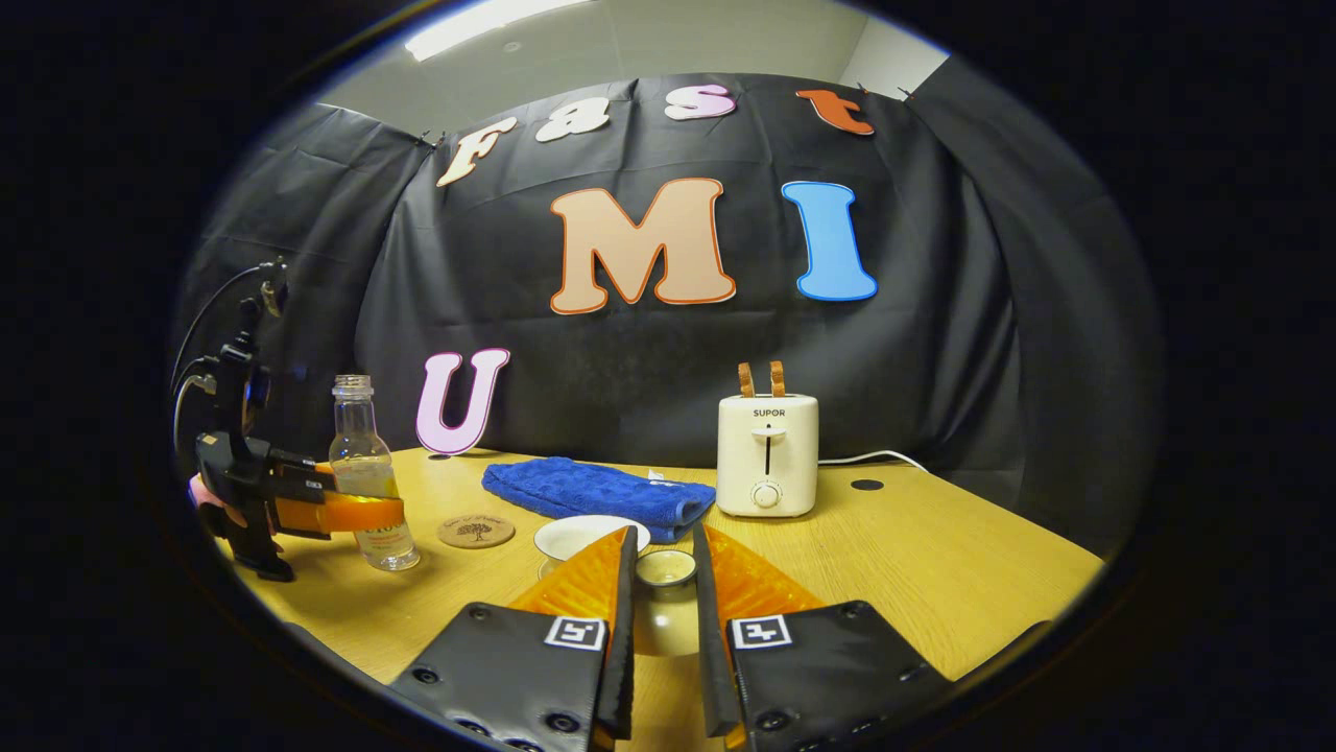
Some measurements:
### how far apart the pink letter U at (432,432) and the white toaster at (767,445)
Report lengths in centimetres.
82.4 cm

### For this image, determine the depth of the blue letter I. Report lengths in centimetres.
58.2 cm

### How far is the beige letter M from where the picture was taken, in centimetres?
63.8 cm

